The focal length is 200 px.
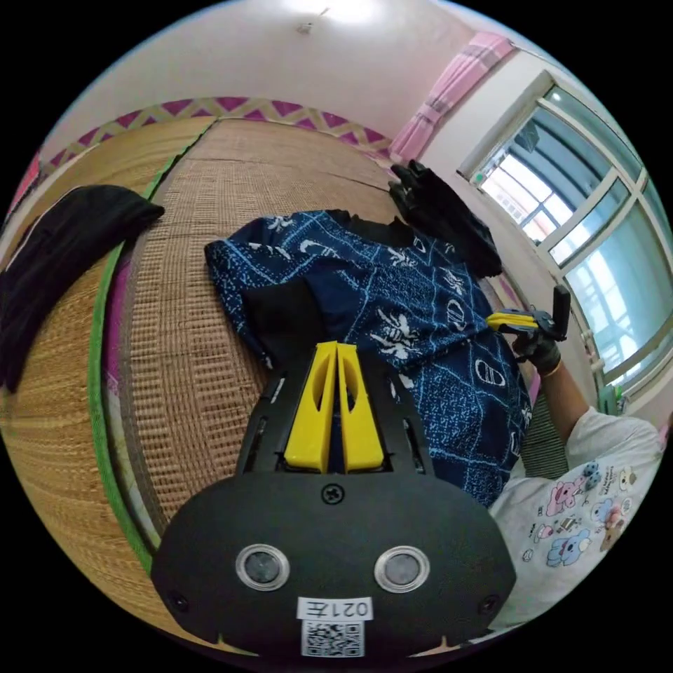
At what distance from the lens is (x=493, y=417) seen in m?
0.231

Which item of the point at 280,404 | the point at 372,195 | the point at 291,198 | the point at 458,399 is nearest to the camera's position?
the point at 280,404

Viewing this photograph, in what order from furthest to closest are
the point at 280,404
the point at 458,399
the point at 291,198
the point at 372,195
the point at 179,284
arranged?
the point at 372,195 → the point at 291,198 → the point at 458,399 → the point at 179,284 → the point at 280,404

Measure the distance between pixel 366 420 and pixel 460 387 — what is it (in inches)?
8.89

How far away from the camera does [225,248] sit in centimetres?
16.1

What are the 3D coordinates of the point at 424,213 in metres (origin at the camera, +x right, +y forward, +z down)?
(0.216, 0.413, -0.326)

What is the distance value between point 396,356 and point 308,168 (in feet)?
1.801

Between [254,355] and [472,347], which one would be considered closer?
[254,355]

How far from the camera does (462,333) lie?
0.283 meters

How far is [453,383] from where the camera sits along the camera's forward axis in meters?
0.235

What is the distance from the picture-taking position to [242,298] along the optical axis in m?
0.156

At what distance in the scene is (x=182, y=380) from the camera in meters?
0.126

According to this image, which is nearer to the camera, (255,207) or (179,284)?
(179,284)

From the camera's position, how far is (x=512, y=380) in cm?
31.0

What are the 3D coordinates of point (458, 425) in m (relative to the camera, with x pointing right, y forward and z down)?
(0.142, 0.200, 0.099)

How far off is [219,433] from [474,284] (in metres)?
0.540

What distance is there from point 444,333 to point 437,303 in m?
0.061

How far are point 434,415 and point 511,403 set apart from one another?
0.737 feet

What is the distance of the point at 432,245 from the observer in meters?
0.413

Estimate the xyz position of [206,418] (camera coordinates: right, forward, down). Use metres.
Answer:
(-0.100, 0.123, 0.057)

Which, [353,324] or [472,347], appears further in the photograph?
[472,347]

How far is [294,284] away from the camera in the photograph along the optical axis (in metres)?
0.182

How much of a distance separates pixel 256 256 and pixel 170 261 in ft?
0.333
